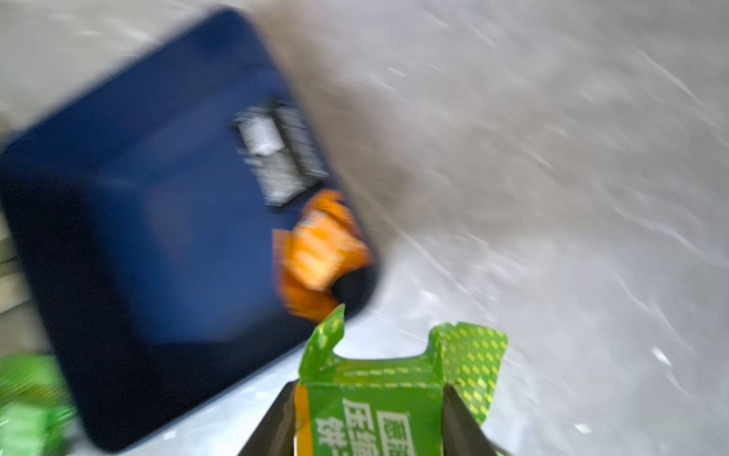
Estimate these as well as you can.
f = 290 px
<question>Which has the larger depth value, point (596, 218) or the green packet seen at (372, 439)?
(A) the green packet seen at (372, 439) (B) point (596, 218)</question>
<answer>B</answer>
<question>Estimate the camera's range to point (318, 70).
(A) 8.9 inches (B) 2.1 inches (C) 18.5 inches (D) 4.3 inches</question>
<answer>A</answer>
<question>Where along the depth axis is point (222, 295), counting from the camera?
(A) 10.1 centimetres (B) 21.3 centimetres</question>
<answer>B</answer>
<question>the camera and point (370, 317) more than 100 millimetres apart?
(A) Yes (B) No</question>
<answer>A</answer>
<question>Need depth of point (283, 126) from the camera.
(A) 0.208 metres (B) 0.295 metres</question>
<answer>A</answer>
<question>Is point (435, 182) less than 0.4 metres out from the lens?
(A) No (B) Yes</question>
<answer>B</answer>
